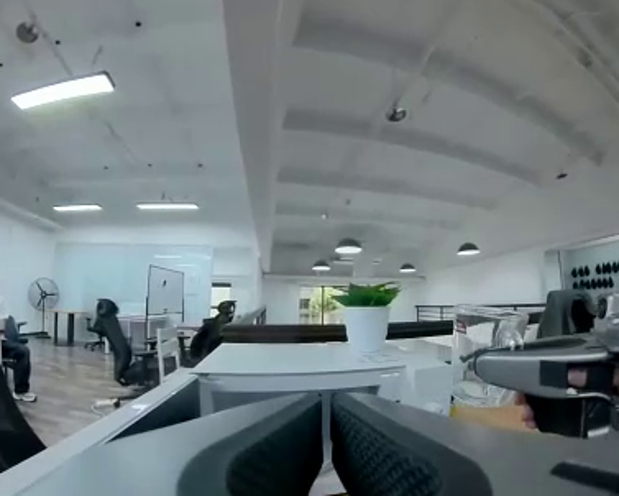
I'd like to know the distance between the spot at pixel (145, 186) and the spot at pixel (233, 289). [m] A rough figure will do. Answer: 3.4 m
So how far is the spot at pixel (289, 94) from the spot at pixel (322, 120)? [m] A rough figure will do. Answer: 0.7 m
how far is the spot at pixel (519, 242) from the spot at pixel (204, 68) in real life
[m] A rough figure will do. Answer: 7.9 m
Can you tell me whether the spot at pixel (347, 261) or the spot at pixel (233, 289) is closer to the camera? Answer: the spot at pixel (233, 289)
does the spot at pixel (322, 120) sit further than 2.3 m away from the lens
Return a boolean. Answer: true
